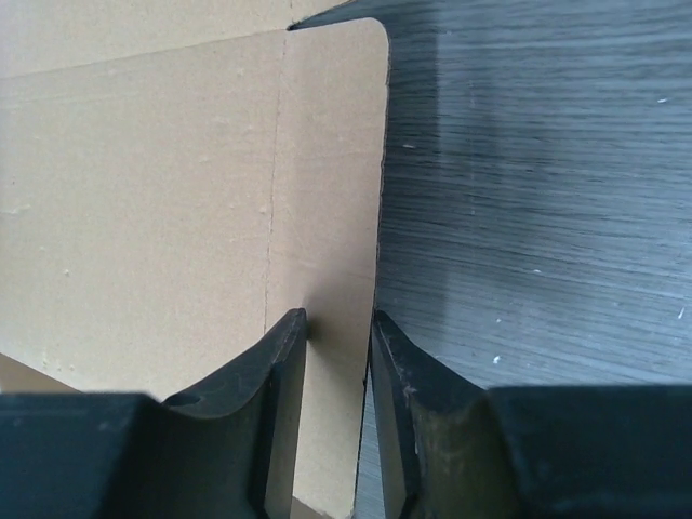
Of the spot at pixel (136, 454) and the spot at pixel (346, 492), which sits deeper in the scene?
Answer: spot at pixel (346, 492)
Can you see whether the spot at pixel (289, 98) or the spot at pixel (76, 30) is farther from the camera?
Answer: spot at pixel (76, 30)
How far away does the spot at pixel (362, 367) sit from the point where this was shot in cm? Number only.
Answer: 14.5
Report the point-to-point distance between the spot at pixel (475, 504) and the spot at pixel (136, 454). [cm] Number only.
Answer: 3.2
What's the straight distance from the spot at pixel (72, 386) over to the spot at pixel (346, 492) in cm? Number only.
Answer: 18.6
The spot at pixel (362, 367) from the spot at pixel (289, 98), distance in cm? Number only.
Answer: 9.9
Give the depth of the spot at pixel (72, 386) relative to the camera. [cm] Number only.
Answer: 24.8
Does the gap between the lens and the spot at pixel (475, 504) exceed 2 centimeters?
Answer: Yes.
